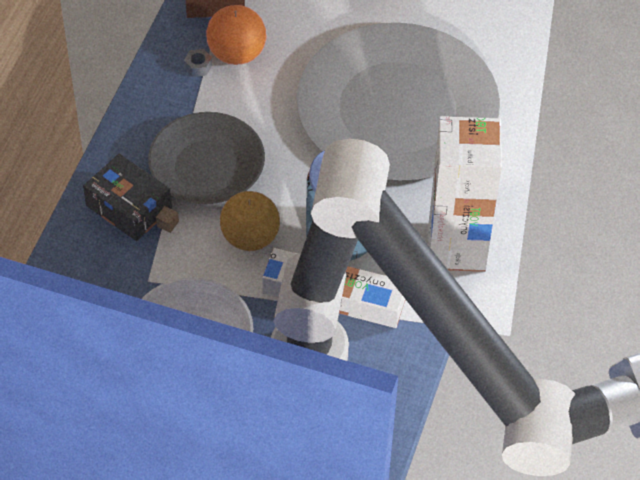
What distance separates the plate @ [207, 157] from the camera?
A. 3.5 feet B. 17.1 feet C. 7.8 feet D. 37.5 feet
C
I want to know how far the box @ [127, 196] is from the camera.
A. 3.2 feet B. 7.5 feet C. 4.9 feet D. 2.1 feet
B
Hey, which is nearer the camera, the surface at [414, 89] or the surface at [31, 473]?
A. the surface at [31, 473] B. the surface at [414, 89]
A
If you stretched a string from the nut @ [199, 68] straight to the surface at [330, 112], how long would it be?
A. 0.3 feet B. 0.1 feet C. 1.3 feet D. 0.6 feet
D
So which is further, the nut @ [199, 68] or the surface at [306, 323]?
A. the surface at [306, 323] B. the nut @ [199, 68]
B
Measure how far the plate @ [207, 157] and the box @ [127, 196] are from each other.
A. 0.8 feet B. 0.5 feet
B
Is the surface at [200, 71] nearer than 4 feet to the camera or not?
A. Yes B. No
B
